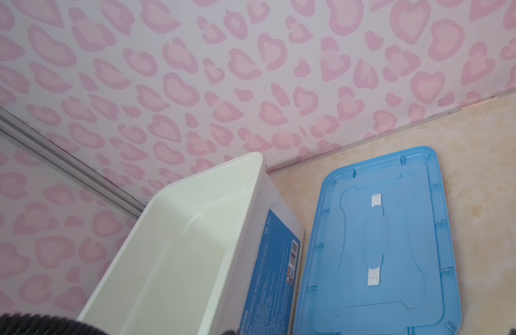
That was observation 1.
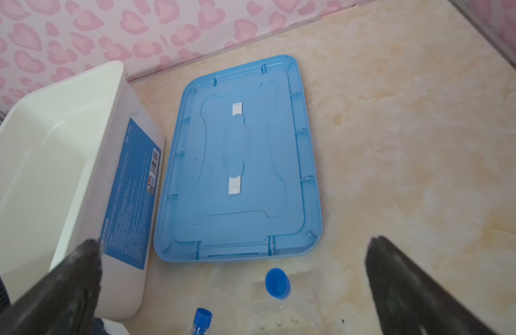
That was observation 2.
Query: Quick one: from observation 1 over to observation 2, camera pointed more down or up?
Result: Down.
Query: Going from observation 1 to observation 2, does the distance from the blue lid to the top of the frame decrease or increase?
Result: Decrease.
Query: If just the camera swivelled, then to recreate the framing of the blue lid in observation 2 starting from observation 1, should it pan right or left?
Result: Right.
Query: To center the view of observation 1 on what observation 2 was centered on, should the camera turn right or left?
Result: Right.
